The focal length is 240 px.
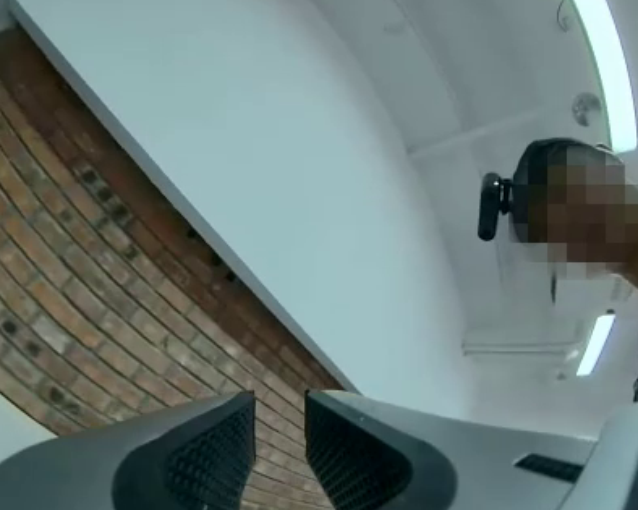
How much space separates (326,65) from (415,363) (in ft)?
6.053

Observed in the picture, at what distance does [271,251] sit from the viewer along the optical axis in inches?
28.64

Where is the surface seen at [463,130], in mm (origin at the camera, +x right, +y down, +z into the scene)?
(1046, -885, 1586)

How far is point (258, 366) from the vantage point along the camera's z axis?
0.795m

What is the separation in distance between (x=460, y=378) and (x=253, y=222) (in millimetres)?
3122

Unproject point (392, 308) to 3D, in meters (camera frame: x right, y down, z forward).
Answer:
(0.397, 0.280, 1.288)

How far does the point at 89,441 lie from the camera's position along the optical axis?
0.122ft

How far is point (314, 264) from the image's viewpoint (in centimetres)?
86.5

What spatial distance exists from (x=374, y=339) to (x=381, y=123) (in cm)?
135.5

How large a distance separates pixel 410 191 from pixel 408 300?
774mm

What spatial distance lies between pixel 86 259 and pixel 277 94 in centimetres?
86.8

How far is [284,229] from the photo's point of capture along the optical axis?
0.779 m

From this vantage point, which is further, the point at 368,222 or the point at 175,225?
the point at 368,222

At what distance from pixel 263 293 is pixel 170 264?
0.292 meters

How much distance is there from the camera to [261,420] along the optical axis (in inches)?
30.08

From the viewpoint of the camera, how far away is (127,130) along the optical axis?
449 millimetres

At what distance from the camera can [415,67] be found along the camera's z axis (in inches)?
55.94

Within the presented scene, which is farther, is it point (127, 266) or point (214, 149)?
point (214, 149)

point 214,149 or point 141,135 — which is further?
point 214,149

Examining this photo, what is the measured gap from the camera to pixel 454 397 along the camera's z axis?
235.6 centimetres

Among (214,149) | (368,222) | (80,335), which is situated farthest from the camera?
(368,222)

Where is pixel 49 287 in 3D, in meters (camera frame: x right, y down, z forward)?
(-0.635, 0.065, 0.369)

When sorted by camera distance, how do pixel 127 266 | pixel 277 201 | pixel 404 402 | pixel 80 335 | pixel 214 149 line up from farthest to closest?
pixel 404 402 > pixel 277 201 > pixel 214 149 > pixel 127 266 > pixel 80 335
